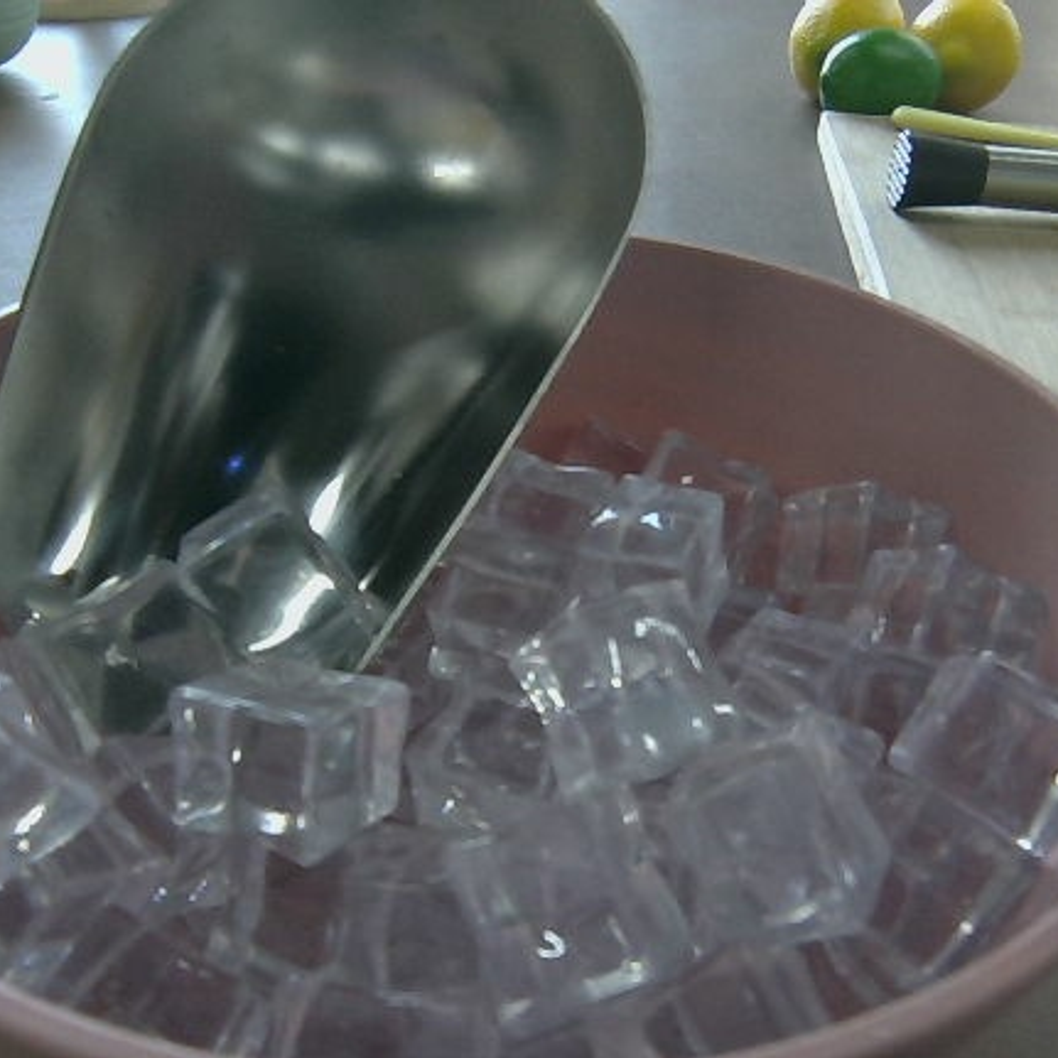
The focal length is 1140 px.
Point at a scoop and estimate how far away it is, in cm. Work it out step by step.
Location: (322, 271)
Edges: (20, 309), (590, 309)
Apparent span = 590 - 20 = 570 px
Real span ≈ 9.8 cm
Distance = focal length * real span / apparent span = 1140 * 9.8 / 570 = 19.6 cm
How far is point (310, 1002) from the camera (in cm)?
14.4
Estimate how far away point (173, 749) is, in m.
0.161
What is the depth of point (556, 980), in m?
0.144
